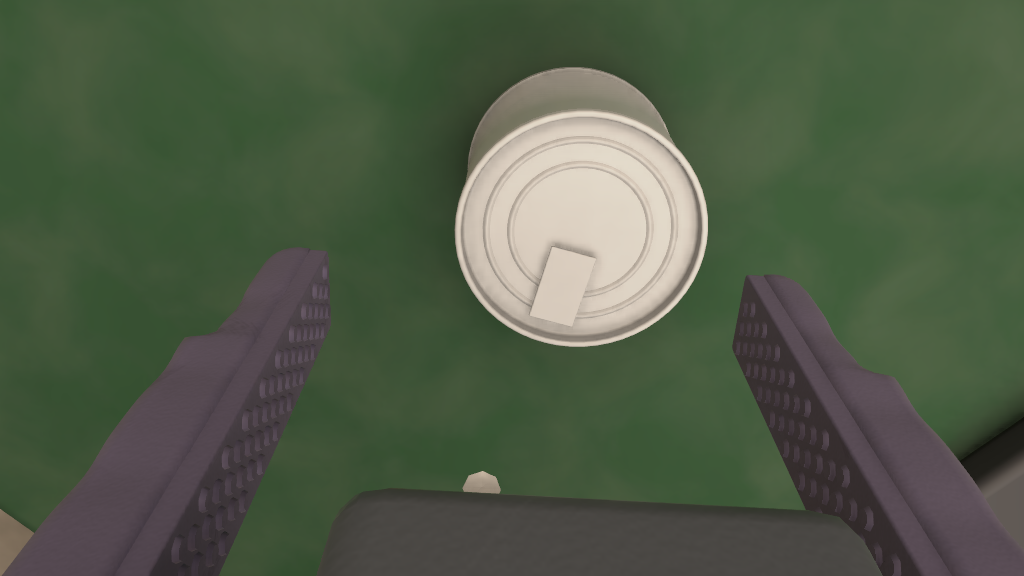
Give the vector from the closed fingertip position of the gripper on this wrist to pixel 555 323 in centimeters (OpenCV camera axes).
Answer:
(0.9, 0.9, 9.4)

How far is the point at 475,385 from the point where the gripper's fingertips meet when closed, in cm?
18.0

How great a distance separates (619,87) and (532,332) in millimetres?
86

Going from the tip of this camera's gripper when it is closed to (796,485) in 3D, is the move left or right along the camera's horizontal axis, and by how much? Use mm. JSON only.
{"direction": "right", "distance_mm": 39}

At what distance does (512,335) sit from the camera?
1.094ft

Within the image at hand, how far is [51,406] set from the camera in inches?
13.81

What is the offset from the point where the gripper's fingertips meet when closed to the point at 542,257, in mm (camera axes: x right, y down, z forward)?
(5, -12, 84)

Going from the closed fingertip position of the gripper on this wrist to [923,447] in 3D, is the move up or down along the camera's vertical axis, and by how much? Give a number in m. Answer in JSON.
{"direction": "down", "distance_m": 0.019}

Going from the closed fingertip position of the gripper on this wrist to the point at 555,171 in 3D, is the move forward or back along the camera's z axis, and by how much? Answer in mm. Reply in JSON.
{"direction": "forward", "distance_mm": 72}

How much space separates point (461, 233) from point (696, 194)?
0.224 ft

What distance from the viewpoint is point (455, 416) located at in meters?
0.350

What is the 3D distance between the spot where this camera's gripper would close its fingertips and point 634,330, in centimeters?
9.6

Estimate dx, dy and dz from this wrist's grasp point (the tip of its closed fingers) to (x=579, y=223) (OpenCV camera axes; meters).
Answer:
(0.015, -0.021, 0.080)

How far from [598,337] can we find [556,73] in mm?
91

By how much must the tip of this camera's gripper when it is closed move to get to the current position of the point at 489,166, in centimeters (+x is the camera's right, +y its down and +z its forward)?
(-1.1, -3.7, 7.3)

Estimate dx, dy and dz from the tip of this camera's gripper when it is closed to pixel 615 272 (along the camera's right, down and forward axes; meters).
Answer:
(0.027, -0.007, 0.086)

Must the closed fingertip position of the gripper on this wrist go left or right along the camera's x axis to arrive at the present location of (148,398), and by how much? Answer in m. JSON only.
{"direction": "left", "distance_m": 0.053}

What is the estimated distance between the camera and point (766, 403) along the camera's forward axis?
0.148 meters

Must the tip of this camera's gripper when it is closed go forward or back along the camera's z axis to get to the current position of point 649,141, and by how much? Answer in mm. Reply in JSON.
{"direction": "forward", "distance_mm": 69}

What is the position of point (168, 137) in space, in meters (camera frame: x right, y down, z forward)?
(-0.122, -0.054, 0.302)
